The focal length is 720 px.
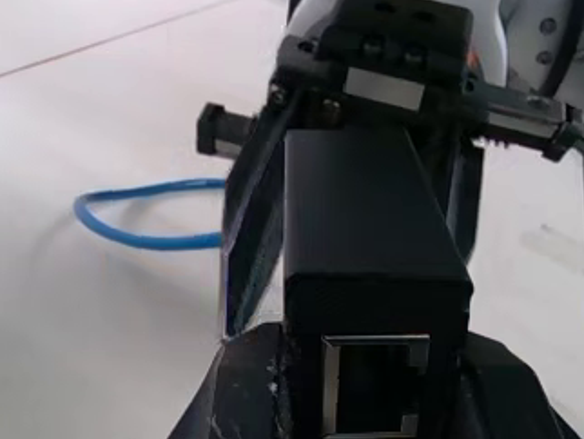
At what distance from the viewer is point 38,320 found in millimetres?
256

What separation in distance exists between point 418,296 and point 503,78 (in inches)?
5.49

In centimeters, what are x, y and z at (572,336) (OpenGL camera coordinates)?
(16.0, -6.7, -40.4)

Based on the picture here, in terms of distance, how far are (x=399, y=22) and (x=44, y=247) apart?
18.2cm

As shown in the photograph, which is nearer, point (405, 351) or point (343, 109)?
point (405, 351)

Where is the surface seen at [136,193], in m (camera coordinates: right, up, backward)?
(-0.075, 0.012, -0.348)

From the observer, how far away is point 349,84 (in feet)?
0.538

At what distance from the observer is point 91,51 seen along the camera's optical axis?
0.460m

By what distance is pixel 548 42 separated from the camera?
221 mm

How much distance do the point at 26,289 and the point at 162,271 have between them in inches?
2.32

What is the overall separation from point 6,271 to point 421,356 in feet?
0.743

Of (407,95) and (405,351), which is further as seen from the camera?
(407,95)

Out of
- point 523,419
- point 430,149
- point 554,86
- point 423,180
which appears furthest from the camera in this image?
point 554,86

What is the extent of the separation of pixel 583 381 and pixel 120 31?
14.55 inches

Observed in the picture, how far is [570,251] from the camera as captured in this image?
49.9 centimetres

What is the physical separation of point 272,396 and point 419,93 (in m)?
0.105

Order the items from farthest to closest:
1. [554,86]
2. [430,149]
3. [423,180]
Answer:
1. [554,86]
2. [430,149]
3. [423,180]

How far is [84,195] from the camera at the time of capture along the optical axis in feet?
1.079

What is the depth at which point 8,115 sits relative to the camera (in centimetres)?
35.9

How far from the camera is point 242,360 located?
80 mm

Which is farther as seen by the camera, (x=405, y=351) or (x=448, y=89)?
(x=448, y=89)

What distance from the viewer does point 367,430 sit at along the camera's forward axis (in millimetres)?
80

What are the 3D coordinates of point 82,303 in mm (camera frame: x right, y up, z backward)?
(-80, -32, -271)
